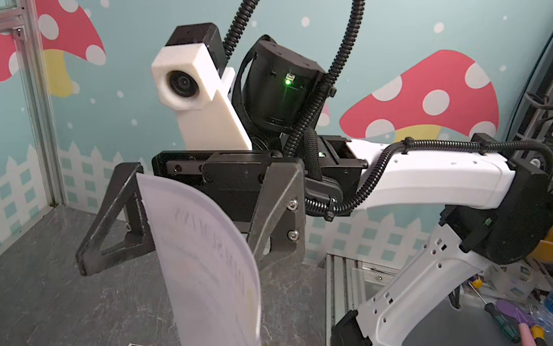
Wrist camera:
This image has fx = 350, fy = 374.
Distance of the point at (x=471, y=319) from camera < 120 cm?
yes
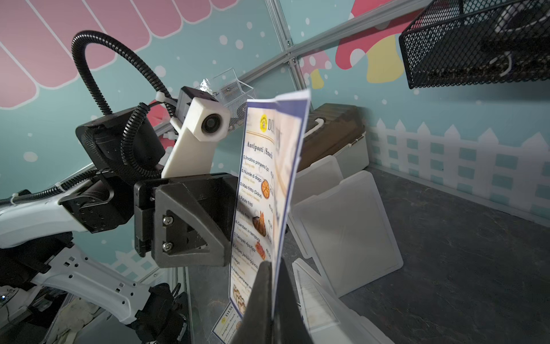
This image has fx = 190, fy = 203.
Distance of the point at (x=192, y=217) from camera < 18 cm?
yes
